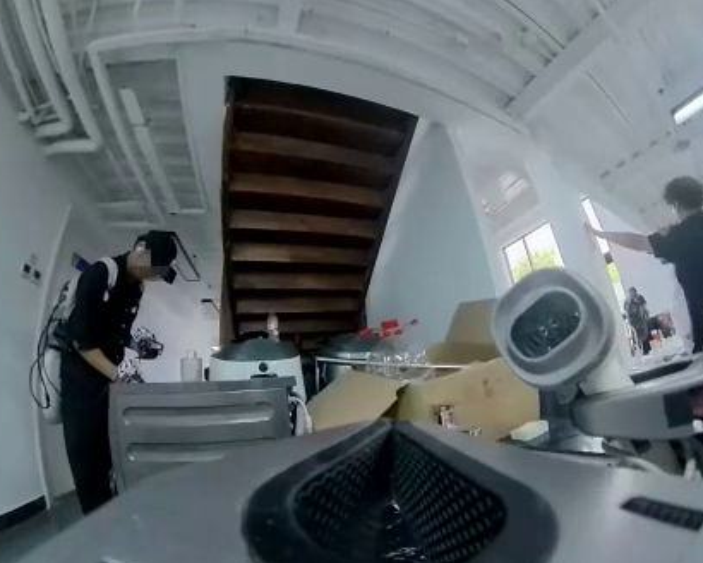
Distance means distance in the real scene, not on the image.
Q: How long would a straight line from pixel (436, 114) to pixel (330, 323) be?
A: My estimate is 2.15 m.
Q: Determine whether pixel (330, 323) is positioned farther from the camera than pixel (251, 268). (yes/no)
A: Yes.
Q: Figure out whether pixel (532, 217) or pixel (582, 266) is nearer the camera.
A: Pixel (582, 266), I think.
